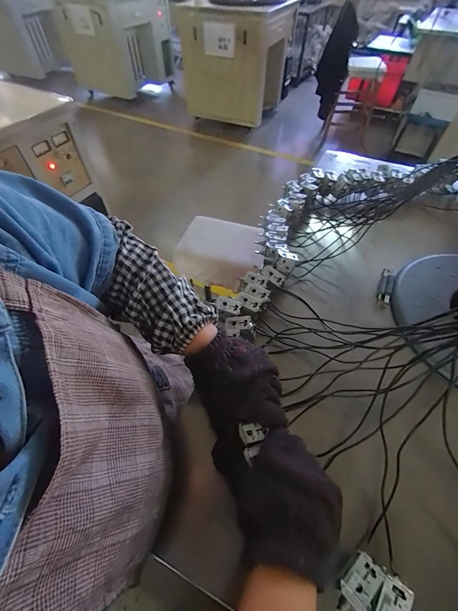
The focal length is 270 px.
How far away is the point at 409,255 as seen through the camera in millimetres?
553

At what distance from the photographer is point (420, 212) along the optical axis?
650 mm

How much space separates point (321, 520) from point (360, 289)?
0.382m

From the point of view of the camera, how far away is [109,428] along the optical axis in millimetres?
217

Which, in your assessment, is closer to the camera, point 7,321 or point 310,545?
point 7,321

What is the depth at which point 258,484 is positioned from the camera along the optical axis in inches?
10.20

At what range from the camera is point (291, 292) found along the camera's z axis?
496mm

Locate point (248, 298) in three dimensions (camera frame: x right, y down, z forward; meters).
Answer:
(0.030, -0.011, 0.426)

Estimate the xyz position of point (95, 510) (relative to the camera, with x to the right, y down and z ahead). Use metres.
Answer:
(-0.089, 0.137, 0.182)

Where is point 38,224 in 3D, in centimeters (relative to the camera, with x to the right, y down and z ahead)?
(-16.1, -6.8, 22.9)

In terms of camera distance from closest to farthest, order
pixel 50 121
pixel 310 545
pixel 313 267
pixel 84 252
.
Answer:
pixel 310 545
pixel 84 252
pixel 313 267
pixel 50 121

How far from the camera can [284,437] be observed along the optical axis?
292 mm

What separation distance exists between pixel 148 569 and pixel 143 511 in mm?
1102

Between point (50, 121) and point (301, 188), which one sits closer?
point (301, 188)

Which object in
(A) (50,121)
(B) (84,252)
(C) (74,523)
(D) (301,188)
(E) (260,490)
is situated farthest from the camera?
(A) (50,121)

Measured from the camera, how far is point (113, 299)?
0.325 m

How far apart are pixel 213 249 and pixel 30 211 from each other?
77.7 cm

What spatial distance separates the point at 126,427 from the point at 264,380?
15.5 centimetres

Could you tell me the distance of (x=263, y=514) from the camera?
0.241m

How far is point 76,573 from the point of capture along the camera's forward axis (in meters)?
0.167

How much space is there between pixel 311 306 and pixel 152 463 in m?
0.349

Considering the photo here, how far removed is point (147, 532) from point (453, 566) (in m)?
0.337

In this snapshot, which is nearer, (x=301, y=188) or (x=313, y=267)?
(x=313, y=267)
